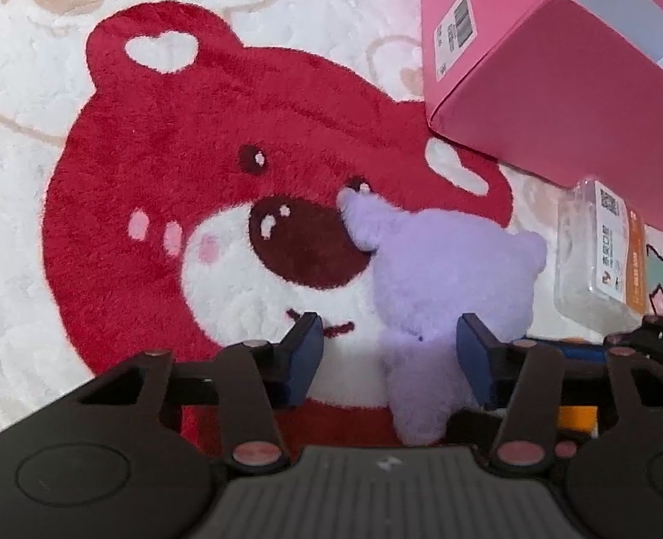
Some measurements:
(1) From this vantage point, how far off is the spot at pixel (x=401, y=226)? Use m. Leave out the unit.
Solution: 0.178
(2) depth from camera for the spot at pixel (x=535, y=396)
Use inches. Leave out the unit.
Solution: 3.0
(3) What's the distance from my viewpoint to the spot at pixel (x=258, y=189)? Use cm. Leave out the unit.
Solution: 18.6
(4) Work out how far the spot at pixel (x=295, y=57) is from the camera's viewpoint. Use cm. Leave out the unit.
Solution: 21.9
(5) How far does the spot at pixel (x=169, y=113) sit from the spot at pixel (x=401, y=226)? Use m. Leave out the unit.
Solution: 0.113
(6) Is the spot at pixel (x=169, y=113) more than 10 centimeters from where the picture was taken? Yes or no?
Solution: Yes.
